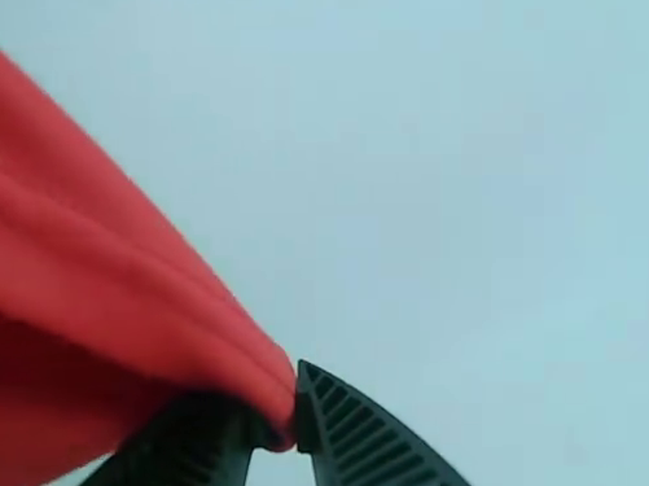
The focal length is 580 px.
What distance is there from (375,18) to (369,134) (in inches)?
3.19

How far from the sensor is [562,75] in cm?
44.4

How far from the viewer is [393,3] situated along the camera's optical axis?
427 millimetres

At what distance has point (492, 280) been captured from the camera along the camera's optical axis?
0.465 m

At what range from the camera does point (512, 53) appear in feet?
1.434

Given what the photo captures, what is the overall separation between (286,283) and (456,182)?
15.4 cm

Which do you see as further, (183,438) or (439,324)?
(439,324)

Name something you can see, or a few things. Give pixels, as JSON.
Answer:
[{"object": "red shirt", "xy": [45, 298]}]

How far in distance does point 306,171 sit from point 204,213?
85mm

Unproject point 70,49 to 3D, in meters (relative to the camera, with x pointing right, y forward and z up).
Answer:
(-0.172, 0.402, 0.131)

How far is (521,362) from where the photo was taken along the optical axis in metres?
0.472

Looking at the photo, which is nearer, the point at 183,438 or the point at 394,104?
the point at 183,438

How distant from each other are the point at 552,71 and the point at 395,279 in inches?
7.69

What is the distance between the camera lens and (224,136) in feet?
1.448

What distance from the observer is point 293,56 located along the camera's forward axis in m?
0.430

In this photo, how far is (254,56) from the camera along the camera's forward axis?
42.9 centimetres

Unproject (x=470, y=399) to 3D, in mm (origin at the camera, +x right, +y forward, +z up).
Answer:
(121, 479, -130)
